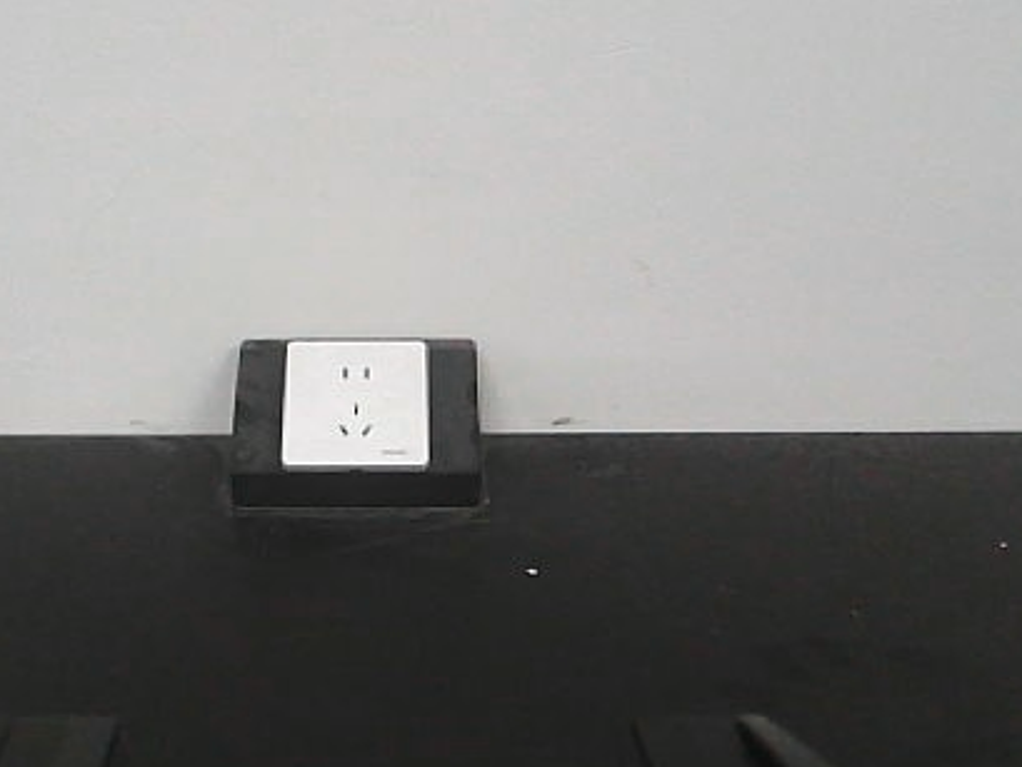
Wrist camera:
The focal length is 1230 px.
Set the gripper width for the wall socket box located at (351, 423): how wide is it? Roughly is fine. Say it as you would aloud.
Answer:
fifteen centimetres
Tell me the distance between the camera and the wall socket box located at (351, 423). Roughly is fine. Say it as you would aloud.
Answer:
seventy-three centimetres
